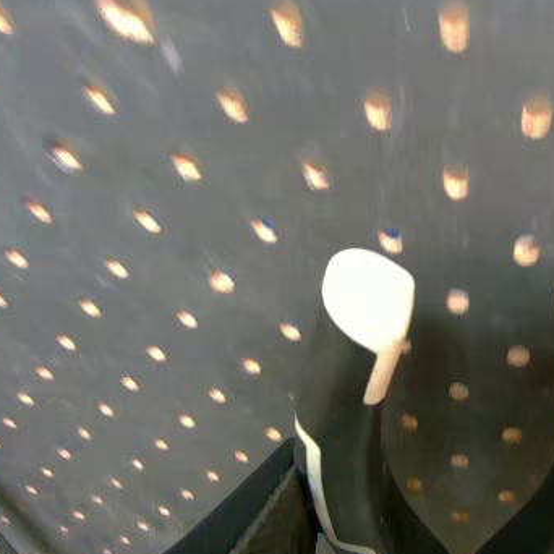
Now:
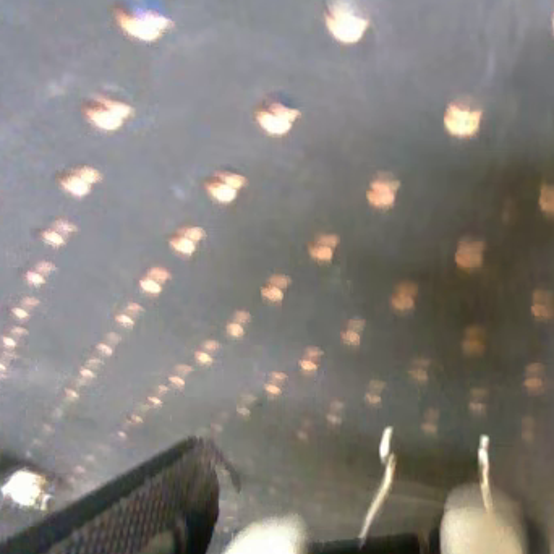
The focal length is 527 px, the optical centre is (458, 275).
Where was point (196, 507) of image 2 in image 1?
on the gripper
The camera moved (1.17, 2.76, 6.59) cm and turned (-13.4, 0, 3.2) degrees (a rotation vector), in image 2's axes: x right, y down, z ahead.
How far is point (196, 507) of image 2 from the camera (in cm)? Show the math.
In image 1: it moves with the camera, so can't triangulate
Estimated depth ≈ 9.0 cm
